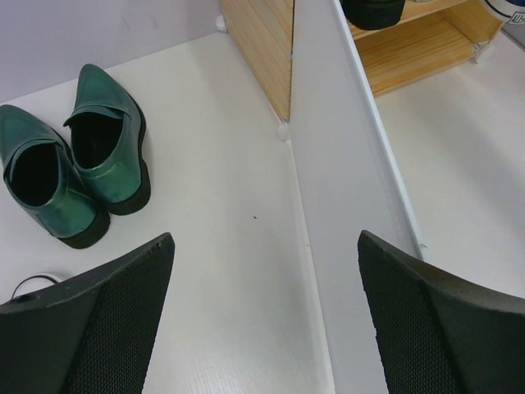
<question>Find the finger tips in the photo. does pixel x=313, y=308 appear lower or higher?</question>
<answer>Lower.</answer>
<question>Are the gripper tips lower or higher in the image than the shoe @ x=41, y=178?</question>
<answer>Lower.</answer>
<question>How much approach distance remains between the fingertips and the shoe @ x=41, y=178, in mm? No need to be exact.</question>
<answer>230 millimetres.</answer>
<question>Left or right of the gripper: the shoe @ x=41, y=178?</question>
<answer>Left.</answer>
